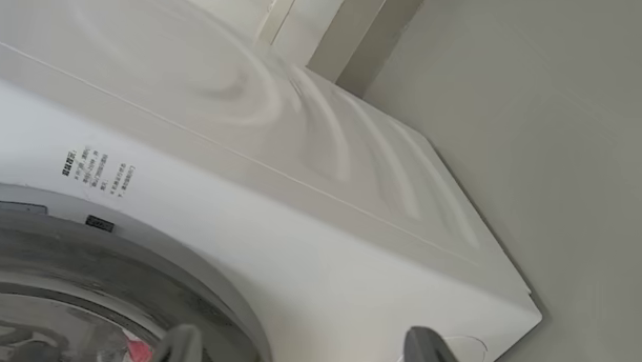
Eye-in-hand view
* **real distance the spot at (585, 72) to the spot at (542, 14):** 155 mm.
* **the spot at (333, 31) z distance from camera:** 1319 mm.
* **3D dist the spot at (333, 31) to the spot at (140, 171):** 1020 mm.
* **camera depth of the spot at (140, 171):** 367 mm.
